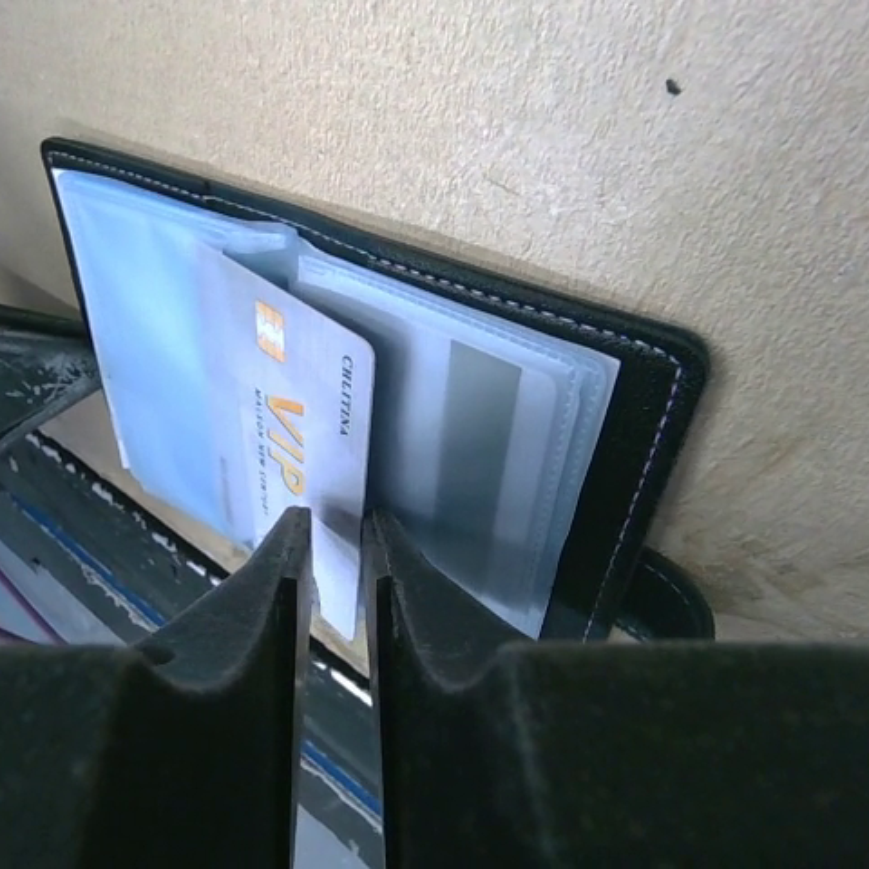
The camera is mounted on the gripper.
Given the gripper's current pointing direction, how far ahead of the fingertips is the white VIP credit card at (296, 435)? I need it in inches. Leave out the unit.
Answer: 0.7
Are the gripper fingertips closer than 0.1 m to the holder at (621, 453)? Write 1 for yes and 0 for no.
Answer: 1
